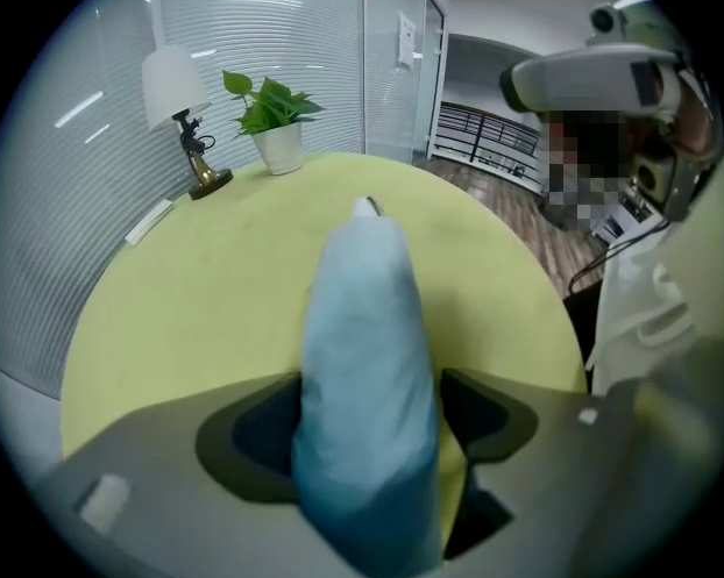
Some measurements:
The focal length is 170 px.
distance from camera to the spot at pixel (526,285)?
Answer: 14.6 cm.
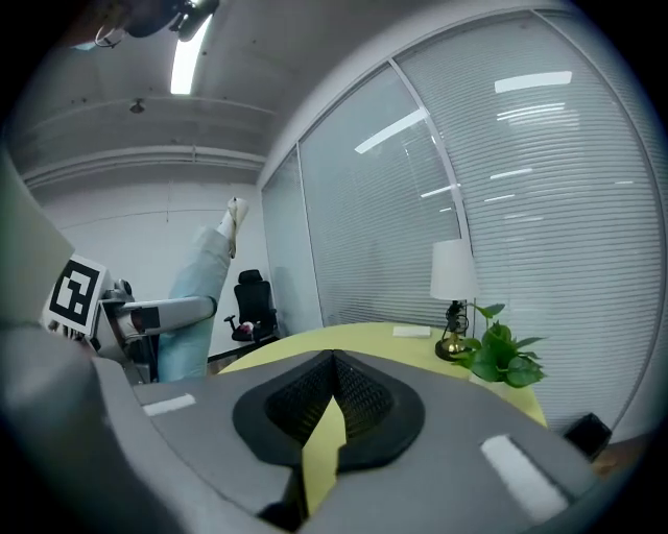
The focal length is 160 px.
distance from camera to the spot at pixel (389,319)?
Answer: 87.1 cm.
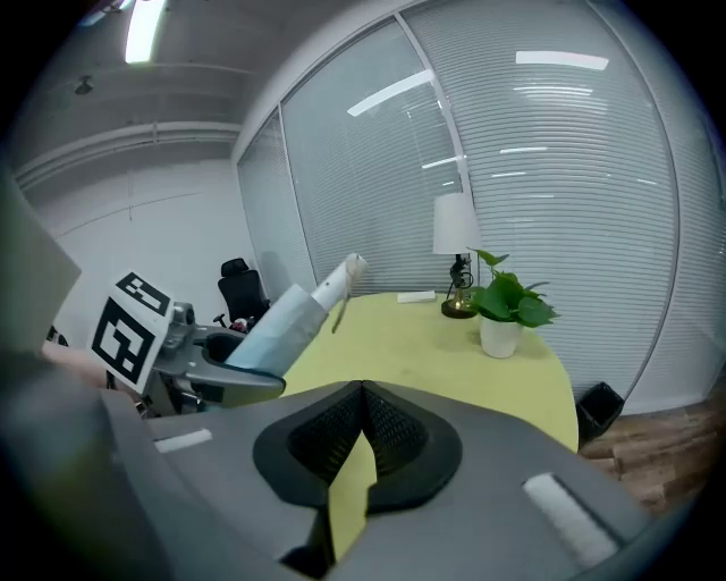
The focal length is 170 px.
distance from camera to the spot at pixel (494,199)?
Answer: 53.3 cm.
